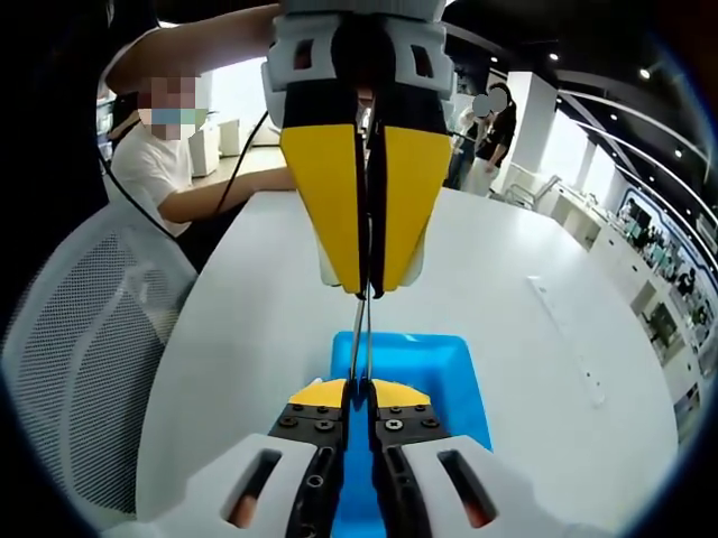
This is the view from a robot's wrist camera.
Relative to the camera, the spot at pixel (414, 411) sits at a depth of 3.1 in.
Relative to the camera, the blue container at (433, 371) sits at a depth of 8.8 in.
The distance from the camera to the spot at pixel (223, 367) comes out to 7.8 in.
